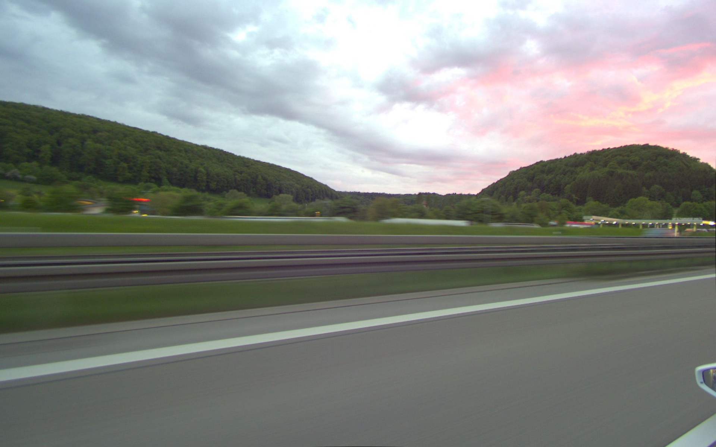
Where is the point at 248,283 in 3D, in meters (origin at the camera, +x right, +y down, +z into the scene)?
(-1.90, 0.92, 6.20)

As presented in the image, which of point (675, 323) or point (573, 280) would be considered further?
point (573, 280)

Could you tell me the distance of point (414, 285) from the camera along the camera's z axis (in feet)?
26.0

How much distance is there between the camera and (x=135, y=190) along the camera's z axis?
6440 centimetres

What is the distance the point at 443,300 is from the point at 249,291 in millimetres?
3894

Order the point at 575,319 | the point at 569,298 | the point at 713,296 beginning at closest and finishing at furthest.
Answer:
1. the point at 575,319
2. the point at 569,298
3. the point at 713,296

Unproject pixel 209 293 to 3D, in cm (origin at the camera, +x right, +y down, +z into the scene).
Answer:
(-260, 111, 630)

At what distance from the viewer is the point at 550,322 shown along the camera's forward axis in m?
6.02

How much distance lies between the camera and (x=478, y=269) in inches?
345

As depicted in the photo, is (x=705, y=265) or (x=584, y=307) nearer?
(x=584, y=307)

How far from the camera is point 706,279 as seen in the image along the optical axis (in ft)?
38.6

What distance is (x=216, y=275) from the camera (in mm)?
5845

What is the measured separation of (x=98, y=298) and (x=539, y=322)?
6.85m

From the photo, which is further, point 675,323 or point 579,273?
point 579,273

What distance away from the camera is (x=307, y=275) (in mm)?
6580

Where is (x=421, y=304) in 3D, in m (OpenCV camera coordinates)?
(1.19, 1.47, 7.16)

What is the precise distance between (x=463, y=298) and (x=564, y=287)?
3.56 m

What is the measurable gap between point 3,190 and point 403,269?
74.6 m

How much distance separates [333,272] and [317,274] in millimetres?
346

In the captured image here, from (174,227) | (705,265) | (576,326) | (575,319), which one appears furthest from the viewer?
(174,227)

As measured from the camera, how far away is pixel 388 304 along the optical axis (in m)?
7.00

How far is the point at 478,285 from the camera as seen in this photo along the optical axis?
8790 mm

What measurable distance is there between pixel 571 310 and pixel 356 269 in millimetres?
4153
